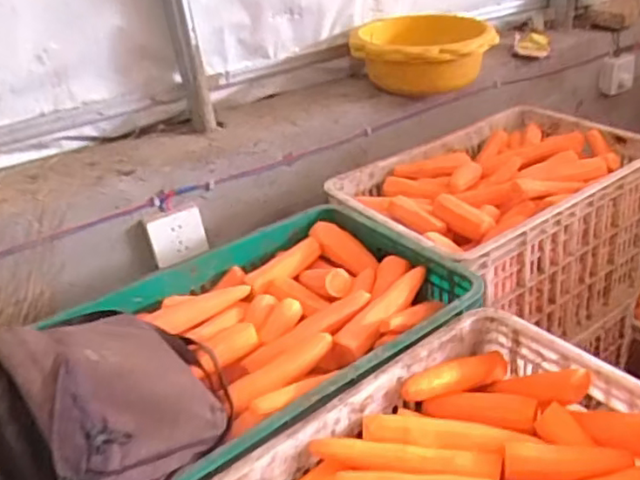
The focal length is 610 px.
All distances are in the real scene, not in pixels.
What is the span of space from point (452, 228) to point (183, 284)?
15.59 inches

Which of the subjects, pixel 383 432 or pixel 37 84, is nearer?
pixel 383 432

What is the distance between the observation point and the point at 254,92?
4.086 ft

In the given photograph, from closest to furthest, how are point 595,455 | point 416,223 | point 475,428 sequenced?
point 595,455
point 475,428
point 416,223

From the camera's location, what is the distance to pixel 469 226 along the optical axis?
895mm

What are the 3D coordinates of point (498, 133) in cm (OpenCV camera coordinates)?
(35.0, -20.7, 114.5)

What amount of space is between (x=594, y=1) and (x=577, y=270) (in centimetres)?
83.3

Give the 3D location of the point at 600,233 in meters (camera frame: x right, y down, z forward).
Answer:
(0.463, -0.011, 0.954)

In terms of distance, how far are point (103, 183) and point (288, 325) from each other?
407 millimetres

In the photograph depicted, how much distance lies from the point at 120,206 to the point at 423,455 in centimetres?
64.1

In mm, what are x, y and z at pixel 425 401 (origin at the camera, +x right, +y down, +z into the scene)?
(113, 169, 633)

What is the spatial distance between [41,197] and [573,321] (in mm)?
879

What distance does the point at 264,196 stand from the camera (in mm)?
1123

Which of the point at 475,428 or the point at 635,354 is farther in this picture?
the point at 635,354

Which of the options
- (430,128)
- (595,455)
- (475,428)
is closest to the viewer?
(595,455)

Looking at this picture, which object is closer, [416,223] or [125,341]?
[125,341]

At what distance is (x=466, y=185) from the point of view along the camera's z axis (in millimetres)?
990

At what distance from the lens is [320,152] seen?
112.6 centimetres

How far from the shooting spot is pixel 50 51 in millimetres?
1031

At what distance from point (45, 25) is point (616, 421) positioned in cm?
99.0

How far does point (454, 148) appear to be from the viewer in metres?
1.134

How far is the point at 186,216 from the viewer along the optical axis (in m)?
1.022

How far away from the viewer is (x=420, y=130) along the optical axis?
1257 mm
